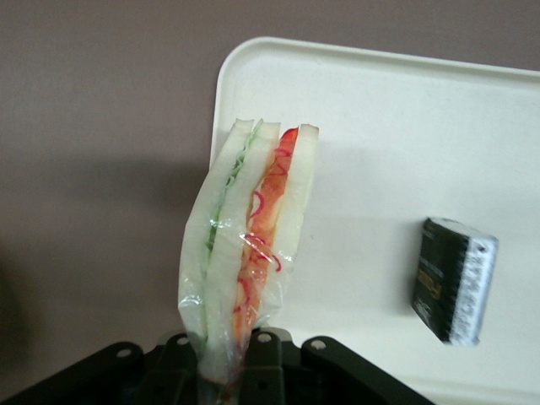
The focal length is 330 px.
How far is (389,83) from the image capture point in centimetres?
24.0

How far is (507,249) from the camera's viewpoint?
0.261m

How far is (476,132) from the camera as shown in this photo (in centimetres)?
24.6

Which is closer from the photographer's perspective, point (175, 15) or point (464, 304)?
point (464, 304)

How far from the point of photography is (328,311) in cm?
27.0

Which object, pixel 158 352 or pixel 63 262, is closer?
pixel 158 352

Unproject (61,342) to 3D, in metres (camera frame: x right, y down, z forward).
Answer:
(-0.185, 0.119, 0.284)

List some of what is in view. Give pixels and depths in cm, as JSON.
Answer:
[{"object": "small black pack", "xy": [453, 281], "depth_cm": 20.9}, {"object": "sandwich", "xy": [253, 245], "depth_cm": 13.0}]

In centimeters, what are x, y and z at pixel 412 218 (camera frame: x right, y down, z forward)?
(11.0, 0.9, 25.7)

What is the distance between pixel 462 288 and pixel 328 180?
0.115 m

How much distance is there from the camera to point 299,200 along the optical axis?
0.473ft

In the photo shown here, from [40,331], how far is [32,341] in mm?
12

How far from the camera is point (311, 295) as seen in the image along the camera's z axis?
0.268m

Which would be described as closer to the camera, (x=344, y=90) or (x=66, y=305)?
(x=344, y=90)

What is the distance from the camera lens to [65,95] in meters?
0.248

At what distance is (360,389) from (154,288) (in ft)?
0.725

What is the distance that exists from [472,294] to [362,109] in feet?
0.481

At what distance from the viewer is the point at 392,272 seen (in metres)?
0.264
